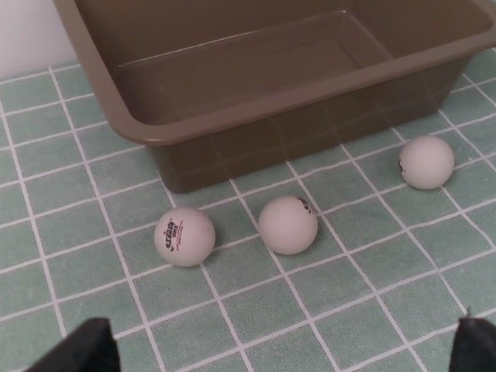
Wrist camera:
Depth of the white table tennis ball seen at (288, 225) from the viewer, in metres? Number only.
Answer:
0.429
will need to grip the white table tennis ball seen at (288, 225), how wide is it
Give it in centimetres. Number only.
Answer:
3.9
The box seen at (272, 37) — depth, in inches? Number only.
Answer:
24.6
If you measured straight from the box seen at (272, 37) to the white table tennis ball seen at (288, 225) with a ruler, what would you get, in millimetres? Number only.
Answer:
259
